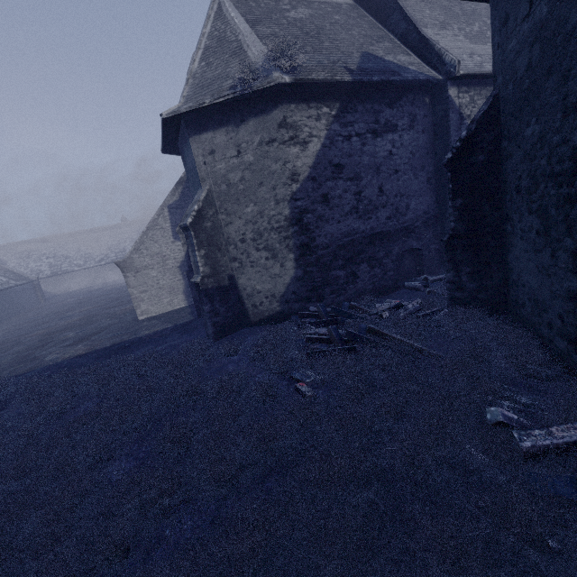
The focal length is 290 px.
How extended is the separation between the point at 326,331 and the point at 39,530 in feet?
20.0

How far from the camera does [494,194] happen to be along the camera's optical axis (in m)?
6.29

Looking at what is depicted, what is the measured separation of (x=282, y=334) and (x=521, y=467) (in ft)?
19.8

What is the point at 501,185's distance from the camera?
242 inches

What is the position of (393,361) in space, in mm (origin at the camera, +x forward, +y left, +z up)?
(6094, -2219, -1552)

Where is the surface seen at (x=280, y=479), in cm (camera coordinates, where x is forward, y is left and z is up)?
(413, 11, -273)

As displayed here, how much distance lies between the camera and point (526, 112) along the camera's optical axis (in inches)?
190

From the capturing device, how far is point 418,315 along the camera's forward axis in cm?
781

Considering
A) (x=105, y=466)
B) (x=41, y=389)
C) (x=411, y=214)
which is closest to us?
(x=105, y=466)

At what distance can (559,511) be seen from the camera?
8.68 ft

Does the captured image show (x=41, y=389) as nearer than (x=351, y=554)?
No

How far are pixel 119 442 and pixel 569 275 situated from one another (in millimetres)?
8161

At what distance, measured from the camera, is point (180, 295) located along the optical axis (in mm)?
16406

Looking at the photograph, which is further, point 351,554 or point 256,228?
point 256,228

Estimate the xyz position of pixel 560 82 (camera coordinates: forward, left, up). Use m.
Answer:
(3.94, -3.71, 2.81)

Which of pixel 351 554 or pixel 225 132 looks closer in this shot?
pixel 351 554

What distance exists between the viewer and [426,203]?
1116 cm

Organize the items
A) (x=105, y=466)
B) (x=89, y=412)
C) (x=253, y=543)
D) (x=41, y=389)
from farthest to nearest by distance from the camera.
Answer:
(x=41, y=389) > (x=89, y=412) > (x=105, y=466) > (x=253, y=543)

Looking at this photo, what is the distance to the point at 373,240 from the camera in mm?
10250

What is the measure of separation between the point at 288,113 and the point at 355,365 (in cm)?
724

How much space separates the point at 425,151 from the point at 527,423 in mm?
9956

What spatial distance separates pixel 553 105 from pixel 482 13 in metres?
13.5

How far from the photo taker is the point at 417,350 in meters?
6.34
